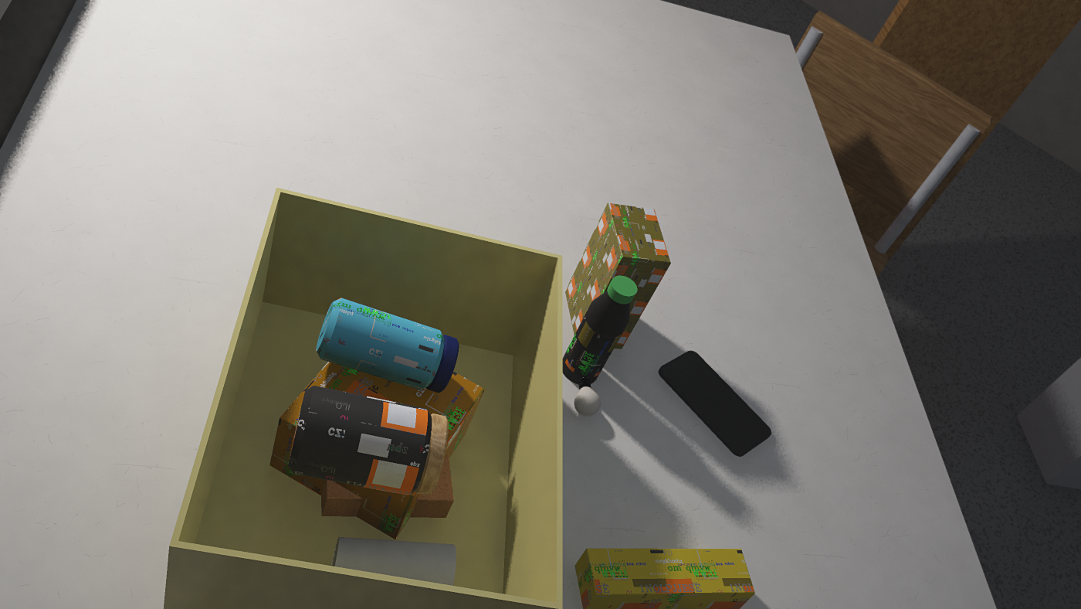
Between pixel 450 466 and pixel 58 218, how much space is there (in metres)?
0.515

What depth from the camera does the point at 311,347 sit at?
1.097 metres

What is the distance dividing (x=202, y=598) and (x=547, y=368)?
38.1cm

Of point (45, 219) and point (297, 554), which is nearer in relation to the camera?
point (297, 554)

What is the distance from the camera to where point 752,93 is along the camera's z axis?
175.5cm

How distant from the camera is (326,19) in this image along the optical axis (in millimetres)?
1512

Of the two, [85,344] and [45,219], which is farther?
[45,219]

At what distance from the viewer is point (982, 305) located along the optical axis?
121.99 inches

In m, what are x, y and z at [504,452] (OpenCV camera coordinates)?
(-0.039, 0.159, 1.084)

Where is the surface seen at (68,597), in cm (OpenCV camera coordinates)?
(-39.8, 24.7, 85.0)

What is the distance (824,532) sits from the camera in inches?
45.26

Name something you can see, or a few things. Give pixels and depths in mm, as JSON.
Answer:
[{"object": "jar", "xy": [368, 442], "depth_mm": 856}, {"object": "phone", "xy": [715, 403], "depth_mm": 1221}]

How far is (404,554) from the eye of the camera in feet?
2.939

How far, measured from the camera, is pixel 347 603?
0.790m

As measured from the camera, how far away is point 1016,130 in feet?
12.919

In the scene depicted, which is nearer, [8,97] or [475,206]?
[8,97]

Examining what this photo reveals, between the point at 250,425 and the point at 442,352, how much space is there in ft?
0.703

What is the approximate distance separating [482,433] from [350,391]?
17.7cm
